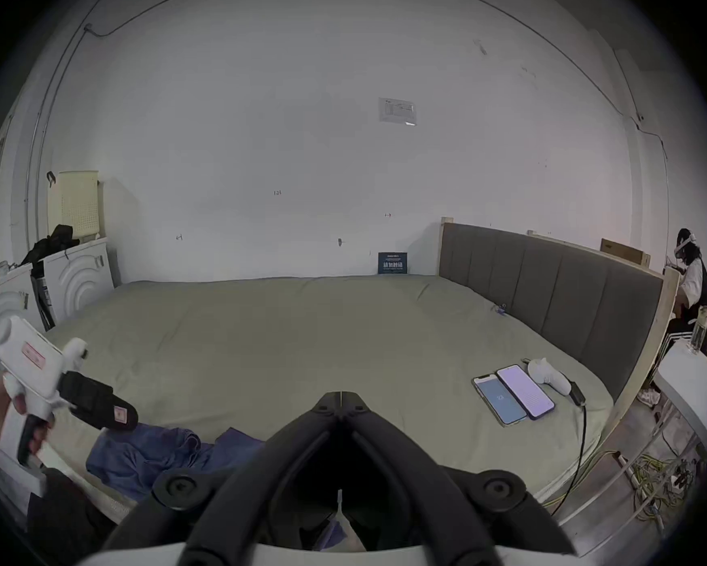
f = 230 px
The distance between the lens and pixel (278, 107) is 99 centimetres.
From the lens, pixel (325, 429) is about 7 centimetres away.
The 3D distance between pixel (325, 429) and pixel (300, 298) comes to 85 centimetres.
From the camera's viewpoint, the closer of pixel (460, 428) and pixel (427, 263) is pixel (460, 428).
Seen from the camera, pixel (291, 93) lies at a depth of 97 centimetres.
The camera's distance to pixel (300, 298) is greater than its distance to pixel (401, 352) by 35 centimetres.
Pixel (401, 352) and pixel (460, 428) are 25 centimetres apart.
